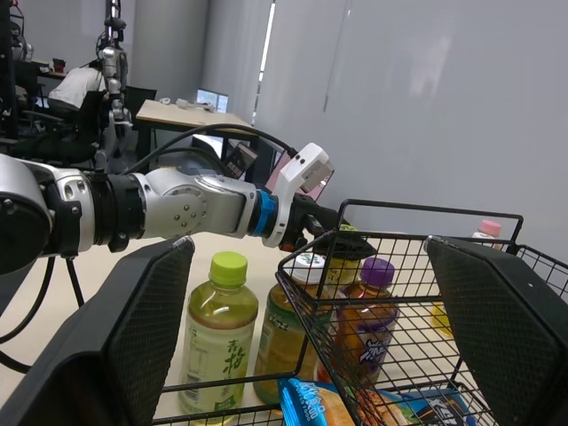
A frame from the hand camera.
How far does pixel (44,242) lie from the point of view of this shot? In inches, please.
Looking through the camera, pixel (44,242) is about 9.1 inches away.

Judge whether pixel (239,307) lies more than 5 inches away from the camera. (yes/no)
yes

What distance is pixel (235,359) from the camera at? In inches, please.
The distance from the camera to pixel (235,359) is 11.6 inches.

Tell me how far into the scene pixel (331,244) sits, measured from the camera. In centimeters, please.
Along the camera's viewing axis, pixel (331,244) is 24.5 centimeters out.

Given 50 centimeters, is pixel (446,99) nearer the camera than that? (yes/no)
no

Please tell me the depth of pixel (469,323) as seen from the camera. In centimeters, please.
Looking through the camera, pixel (469,323) is about 8.1 centimeters away.

